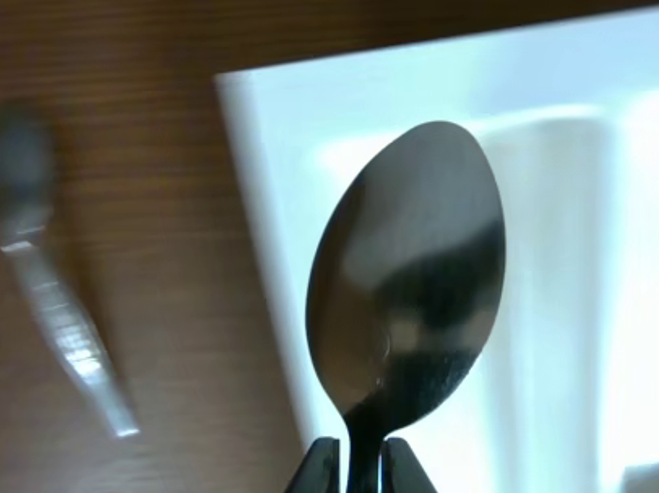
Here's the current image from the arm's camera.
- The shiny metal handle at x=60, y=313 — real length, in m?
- My estimate is 0.086m.
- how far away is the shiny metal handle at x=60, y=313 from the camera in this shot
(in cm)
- That's 19.7cm.
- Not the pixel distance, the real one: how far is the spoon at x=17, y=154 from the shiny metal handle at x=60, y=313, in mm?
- Just about 59mm.
